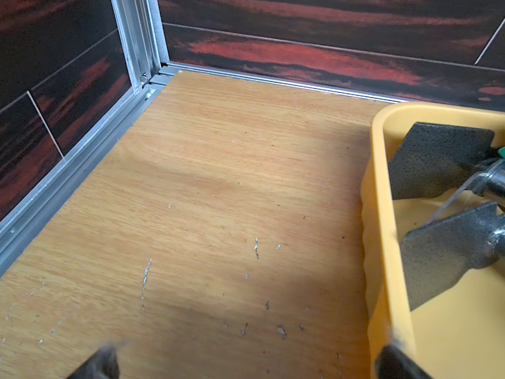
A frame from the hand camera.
three-part end effector move to the speckled grey blade at x=442, y=153 - 6.1 inches to the right, then 1.1 inches up, then 5.5 inches forward
